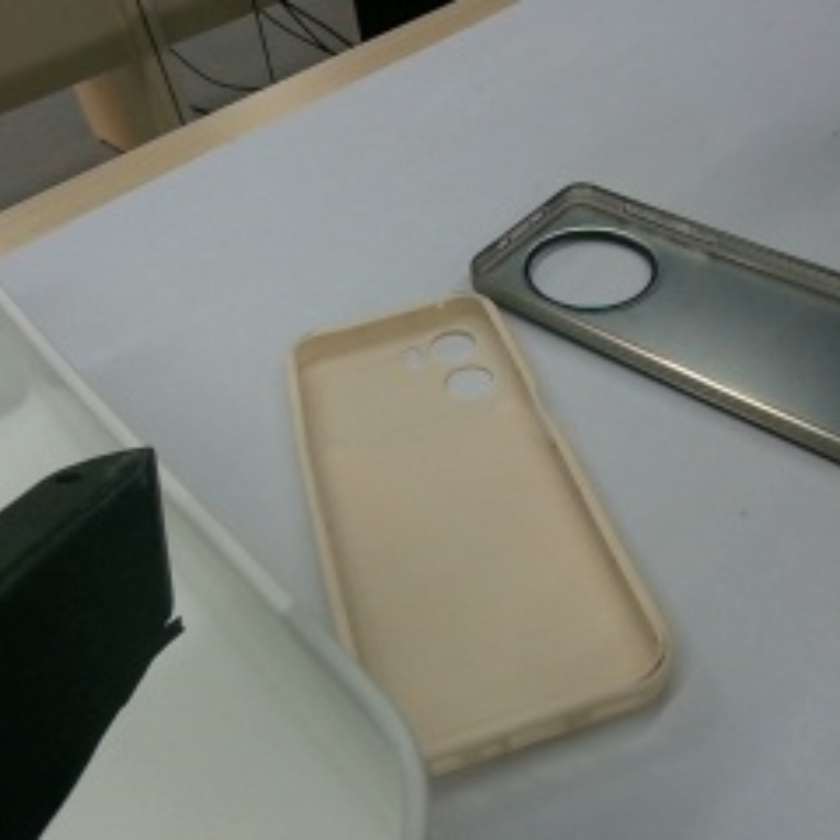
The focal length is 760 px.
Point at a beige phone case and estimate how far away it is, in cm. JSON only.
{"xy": [498, 621], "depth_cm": 20.9}
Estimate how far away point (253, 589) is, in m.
0.117
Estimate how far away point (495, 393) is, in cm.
27.2
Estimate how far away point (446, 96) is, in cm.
45.1
